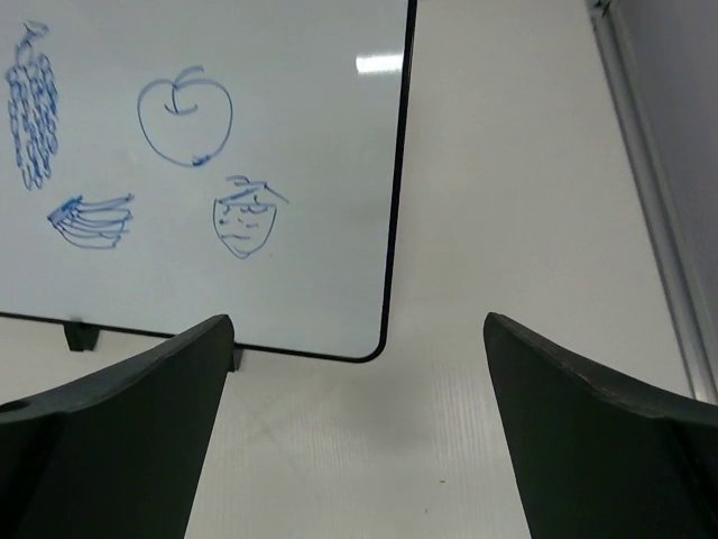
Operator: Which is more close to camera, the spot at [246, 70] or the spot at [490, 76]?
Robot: spot at [246, 70]
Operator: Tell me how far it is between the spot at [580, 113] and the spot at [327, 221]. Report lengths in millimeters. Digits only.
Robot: 296
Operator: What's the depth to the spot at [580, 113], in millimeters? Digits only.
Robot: 437
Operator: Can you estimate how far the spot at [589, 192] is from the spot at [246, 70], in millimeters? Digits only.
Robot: 325
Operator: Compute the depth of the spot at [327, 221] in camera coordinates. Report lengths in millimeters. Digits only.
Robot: 328
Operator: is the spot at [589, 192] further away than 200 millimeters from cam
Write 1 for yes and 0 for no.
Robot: 1
